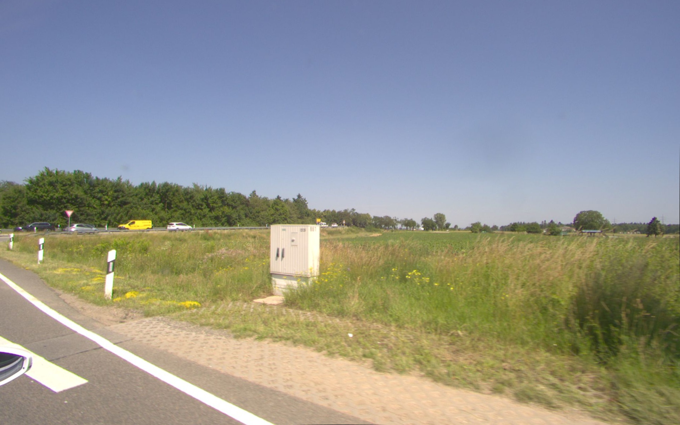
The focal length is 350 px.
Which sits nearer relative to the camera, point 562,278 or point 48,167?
point 562,278

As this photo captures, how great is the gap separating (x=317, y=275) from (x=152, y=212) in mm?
72965

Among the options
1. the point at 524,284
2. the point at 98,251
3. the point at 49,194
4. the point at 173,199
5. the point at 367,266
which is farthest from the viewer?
the point at 173,199

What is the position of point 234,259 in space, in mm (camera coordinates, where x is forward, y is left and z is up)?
(9964, 3039, -1121)

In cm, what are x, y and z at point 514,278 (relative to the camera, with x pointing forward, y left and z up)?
(613, -306, -101)

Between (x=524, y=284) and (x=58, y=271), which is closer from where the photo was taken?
(x=524, y=284)

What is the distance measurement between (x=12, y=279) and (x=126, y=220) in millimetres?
64293

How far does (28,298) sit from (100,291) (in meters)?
1.18

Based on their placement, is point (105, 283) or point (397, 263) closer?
point (397, 263)

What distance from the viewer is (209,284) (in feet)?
26.3

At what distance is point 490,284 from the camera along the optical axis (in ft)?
20.7

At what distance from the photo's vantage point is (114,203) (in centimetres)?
6490

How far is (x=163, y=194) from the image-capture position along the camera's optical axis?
76798 millimetres

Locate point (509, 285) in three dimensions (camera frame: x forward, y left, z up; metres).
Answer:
(6.20, -3.01, -1.15)

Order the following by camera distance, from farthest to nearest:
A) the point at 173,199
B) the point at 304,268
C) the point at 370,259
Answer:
the point at 173,199 → the point at 370,259 → the point at 304,268

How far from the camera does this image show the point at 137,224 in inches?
2374

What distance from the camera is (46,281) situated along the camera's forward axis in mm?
9160

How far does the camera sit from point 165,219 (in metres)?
71.8

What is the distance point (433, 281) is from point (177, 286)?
6.10 metres

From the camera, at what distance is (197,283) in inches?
338

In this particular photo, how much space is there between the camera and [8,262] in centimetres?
1307

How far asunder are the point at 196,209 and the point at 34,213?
29110 mm

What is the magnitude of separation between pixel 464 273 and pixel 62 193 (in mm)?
69916
